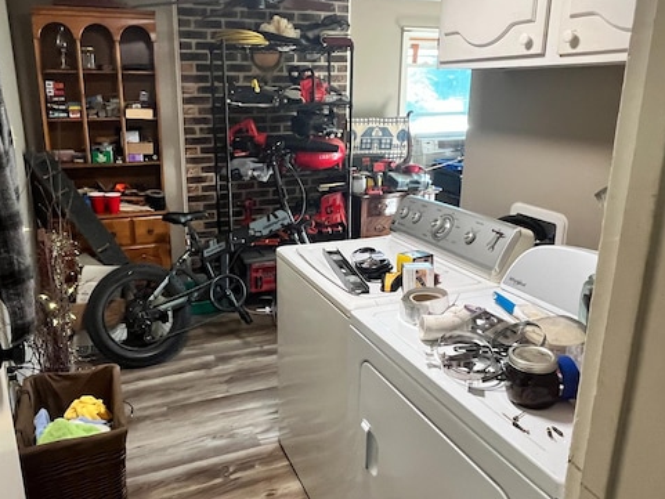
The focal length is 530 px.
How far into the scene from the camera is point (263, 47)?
3699 millimetres

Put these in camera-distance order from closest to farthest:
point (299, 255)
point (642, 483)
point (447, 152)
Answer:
point (642, 483) < point (299, 255) < point (447, 152)

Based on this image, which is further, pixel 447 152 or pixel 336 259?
pixel 447 152

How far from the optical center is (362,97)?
4840mm

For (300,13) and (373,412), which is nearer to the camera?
(373,412)

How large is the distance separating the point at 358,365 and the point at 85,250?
103 inches

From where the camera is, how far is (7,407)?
125 centimetres

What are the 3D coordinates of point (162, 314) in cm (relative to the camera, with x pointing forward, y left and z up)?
(305, 99, -38)

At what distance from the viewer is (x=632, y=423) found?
0.55 m

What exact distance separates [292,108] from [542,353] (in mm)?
3245

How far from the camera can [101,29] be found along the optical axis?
353cm

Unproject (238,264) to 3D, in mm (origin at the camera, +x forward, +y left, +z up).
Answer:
(3688, 657, -104)

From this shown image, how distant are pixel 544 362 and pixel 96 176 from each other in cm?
350

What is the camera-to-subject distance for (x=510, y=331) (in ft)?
4.38

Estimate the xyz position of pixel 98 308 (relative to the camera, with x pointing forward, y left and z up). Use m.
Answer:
(2.83, 1.27, -0.32)

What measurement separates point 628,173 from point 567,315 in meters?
0.93

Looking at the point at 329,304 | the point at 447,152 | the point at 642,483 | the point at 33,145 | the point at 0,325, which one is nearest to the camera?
the point at 642,483

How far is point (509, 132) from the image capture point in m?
2.14

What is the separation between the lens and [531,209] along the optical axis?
204 cm

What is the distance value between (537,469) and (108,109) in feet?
11.6

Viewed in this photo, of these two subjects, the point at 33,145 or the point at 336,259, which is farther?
the point at 33,145

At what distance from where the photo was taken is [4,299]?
104 centimetres

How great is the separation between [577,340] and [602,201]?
0.65 metres
